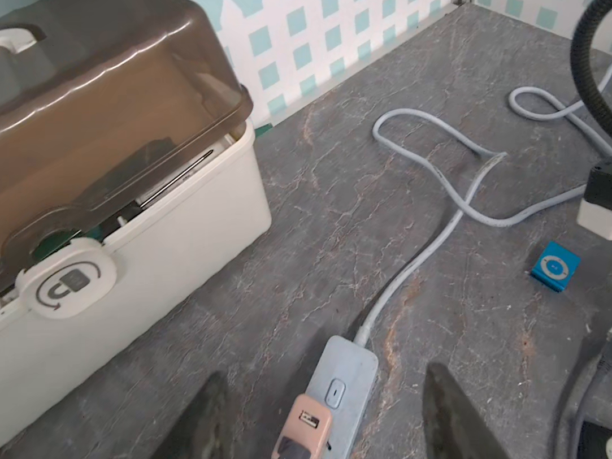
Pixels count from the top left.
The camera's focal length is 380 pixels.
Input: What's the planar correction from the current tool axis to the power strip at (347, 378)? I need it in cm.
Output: Right 2.0 centimetres / down 17.1 centimetres.
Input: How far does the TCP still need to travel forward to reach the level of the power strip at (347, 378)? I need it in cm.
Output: ~13.2 centimetres.
